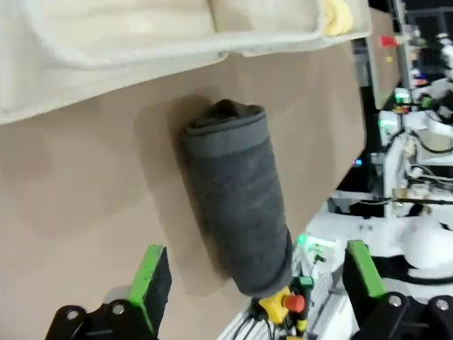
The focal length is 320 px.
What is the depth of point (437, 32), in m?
3.465
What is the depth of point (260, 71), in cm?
43.8
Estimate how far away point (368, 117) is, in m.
1.758
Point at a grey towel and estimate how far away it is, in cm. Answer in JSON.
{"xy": [236, 197], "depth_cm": 29.7}
